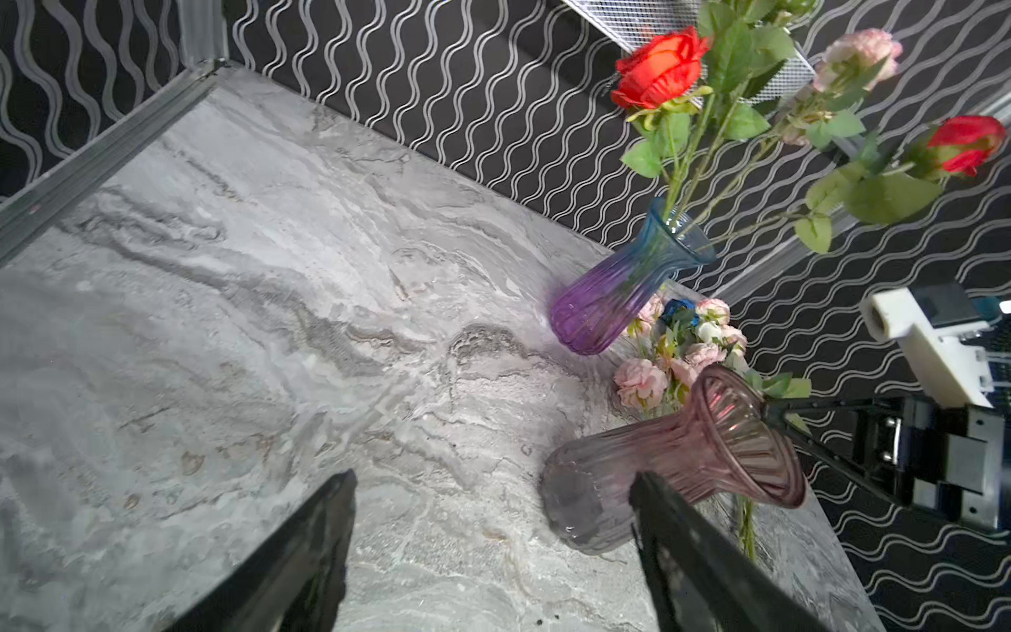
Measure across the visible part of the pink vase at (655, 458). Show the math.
Actual span ~ 22.1 cm
Edges: (540, 486), (772, 431)
Apparent span = sqrt((772 - 540)**2 + (486 - 431)**2) = 238 px
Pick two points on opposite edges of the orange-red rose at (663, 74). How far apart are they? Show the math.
Actual span ~ 5.2 cm
Edges: (645, 45), (678, 96)
Apparent span = sqrt((678 - 645)**2 + (96 - 45)**2) = 61 px
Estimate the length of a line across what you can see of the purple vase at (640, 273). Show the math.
Actual span ~ 21.7 cm
Edges: (569, 347), (681, 232)
Apparent span = sqrt((681 - 569)**2 + (347 - 232)**2) = 161 px
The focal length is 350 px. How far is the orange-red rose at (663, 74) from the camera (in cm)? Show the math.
Distance from the camera = focal length * actual span / apparent span = 350 * 5.2 / 61 = 29.8 cm
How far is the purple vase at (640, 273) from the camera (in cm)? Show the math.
Distance from the camera = focal length * actual span / apparent span = 350 * 21.7 / 161 = 47.2 cm
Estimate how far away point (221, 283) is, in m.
0.34
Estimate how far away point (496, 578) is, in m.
0.31
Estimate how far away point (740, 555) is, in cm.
6.8
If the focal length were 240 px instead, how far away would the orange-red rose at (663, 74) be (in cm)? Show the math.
Distance from the camera = focal length * actual span / apparent span = 240 * 5.2 / 61 = 20.5 cm
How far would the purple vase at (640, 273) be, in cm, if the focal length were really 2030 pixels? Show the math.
Distance from the camera = focal length * actual span / apparent span = 2030 * 21.7 / 161 = 273.6 cm
